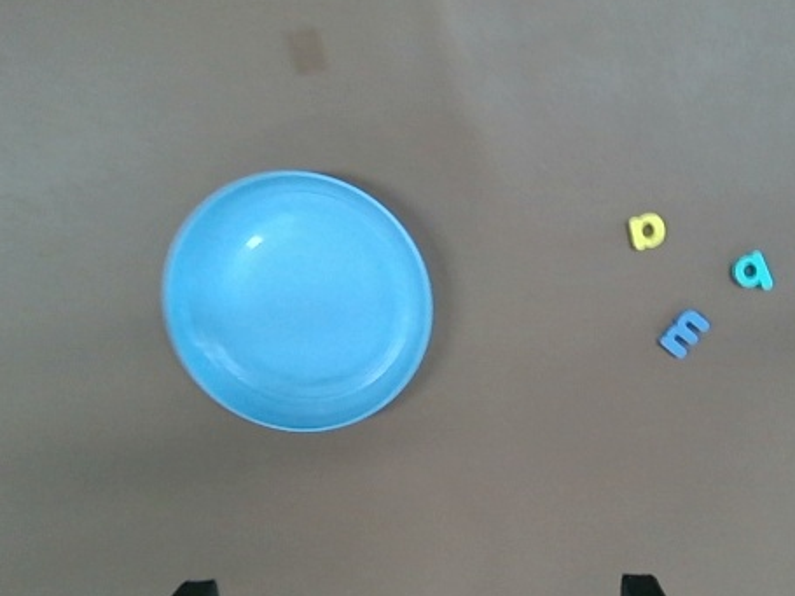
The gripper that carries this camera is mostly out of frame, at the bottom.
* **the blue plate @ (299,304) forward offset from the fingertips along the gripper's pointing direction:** 36 cm.
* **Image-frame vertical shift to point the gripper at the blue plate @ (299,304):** Up.
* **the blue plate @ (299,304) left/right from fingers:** Left: 12 cm.
